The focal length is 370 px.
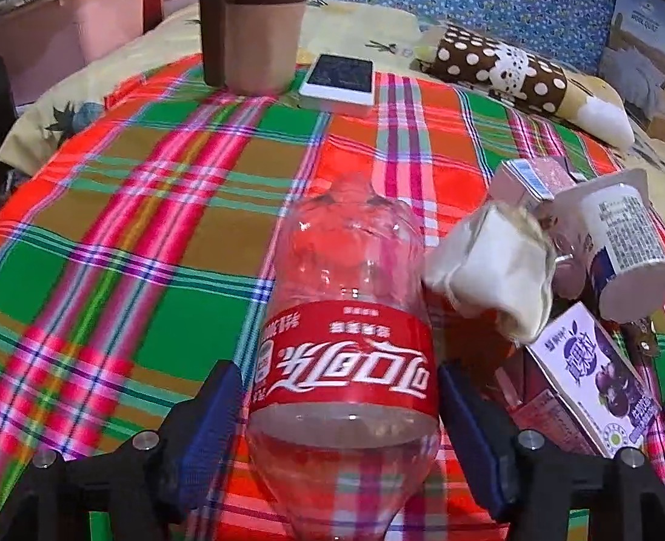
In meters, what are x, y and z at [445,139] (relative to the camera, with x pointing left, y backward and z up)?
(-0.095, -0.294, 0.111)

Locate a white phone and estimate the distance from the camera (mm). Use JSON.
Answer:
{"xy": [339, 77], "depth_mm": 346}

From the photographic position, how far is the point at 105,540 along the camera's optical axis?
0.293 feet

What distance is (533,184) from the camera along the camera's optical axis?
18.3 cm

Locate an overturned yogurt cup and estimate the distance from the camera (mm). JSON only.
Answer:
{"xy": [627, 250], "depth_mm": 136}

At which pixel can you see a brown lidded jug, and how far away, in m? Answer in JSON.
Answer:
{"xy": [257, 25], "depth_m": 0.269}

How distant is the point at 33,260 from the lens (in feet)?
0.528

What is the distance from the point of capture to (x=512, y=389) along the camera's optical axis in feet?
0.453

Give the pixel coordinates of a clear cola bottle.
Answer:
[345,329]

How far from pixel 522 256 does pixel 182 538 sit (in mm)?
152

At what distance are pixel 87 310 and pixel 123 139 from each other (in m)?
0.157

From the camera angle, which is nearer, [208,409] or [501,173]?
[208,409]

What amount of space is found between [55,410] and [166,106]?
0.881ft

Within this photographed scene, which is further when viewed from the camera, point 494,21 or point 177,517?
point 494,21

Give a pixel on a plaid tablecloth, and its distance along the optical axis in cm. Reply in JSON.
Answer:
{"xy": [114, 268], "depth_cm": 17.1}

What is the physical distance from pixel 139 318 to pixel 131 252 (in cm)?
4.2

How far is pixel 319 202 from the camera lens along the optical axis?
0.137 meters

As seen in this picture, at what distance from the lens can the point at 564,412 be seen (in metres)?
0.116

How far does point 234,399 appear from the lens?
10.5 cm

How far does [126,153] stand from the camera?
0.234 meters

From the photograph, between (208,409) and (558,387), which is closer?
(208,409)

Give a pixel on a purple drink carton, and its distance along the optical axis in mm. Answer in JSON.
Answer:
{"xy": [593, 371], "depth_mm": 124}

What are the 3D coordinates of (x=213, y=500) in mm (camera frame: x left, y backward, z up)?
(43, -110, -81)
